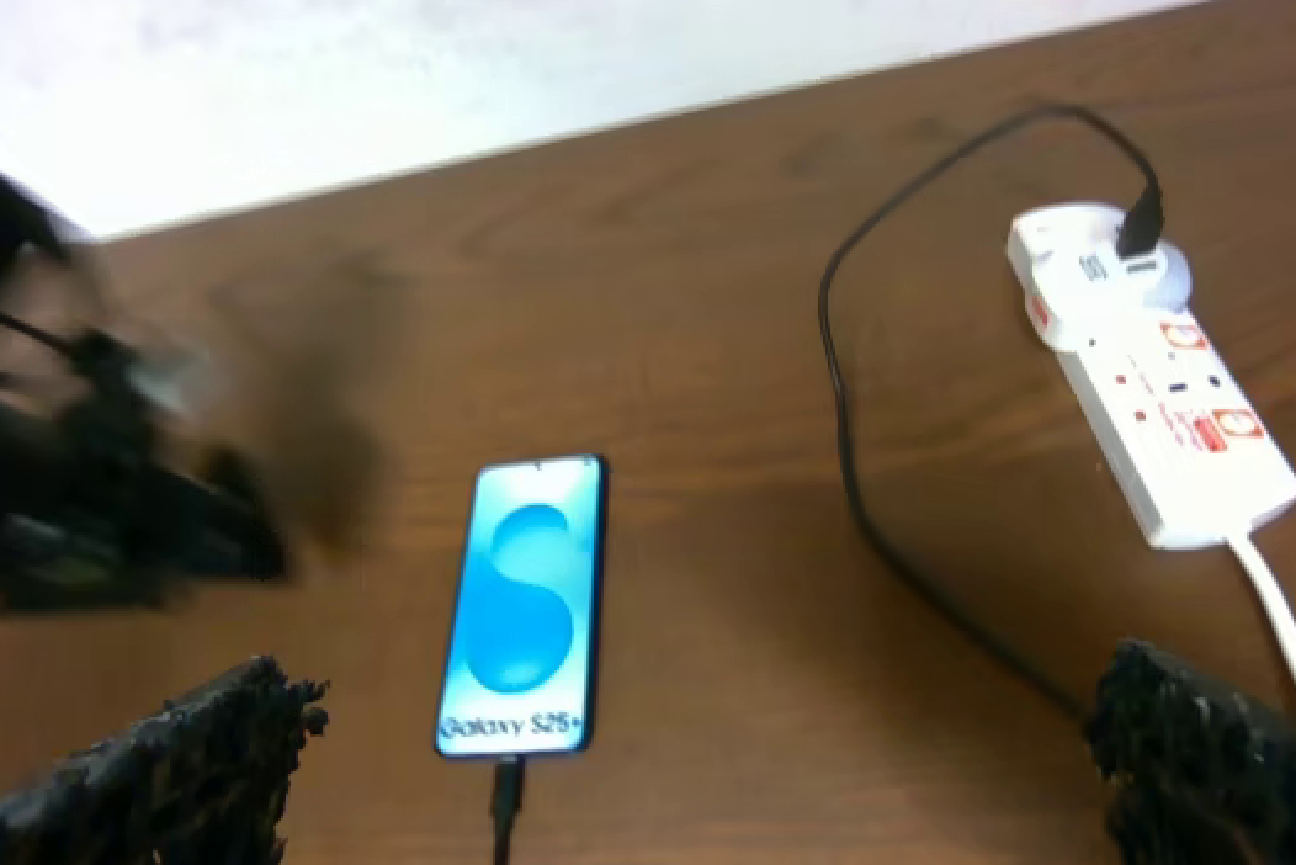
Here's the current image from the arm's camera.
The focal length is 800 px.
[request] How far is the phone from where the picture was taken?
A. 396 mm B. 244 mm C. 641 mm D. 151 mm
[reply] A
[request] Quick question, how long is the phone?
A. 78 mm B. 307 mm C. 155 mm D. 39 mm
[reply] C
